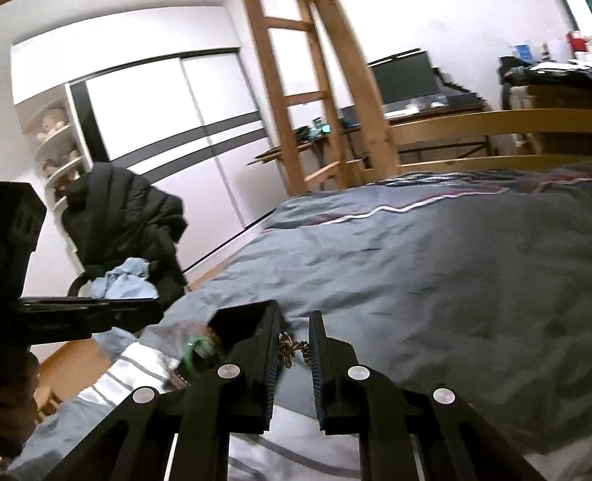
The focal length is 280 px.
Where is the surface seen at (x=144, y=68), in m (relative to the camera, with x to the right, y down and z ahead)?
(-1.265, -1.470, 1.757)

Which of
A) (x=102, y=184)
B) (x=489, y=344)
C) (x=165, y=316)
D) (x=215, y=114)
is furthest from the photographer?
(x=215, y=114)

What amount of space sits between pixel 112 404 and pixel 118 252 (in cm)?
111.8

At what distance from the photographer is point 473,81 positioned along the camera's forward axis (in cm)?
140.0

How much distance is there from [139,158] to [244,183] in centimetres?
105.3

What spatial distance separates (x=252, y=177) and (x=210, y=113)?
0.755 meters

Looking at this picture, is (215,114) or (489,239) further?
(215,114)

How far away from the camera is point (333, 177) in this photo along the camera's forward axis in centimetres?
101.3

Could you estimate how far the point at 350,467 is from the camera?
19.7 cm

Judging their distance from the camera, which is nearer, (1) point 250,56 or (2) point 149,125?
(2) point 149,125

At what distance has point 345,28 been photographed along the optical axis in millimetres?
737

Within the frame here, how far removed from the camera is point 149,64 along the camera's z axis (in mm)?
1780

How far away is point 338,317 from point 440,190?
40.0cm

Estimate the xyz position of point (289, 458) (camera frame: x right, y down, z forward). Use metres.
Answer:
(-0.007, 0.221, 0.219)

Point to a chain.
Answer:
(293, 352)

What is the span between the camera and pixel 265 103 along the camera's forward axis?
266.3cm

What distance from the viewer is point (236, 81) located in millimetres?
2512

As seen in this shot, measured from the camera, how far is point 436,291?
1.159 feet
